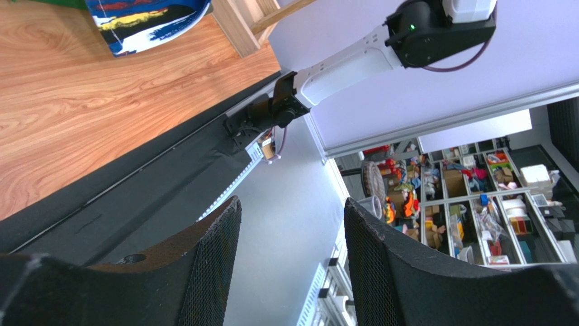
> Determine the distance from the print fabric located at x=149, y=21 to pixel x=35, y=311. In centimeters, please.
42.3 cm
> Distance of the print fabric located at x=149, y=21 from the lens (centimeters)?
37.2 cm
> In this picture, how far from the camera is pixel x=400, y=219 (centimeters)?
435.4 cm
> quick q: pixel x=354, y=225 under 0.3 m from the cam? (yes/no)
Yes
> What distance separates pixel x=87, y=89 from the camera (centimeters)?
38.0 cm
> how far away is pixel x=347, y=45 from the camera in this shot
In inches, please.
31.7 in
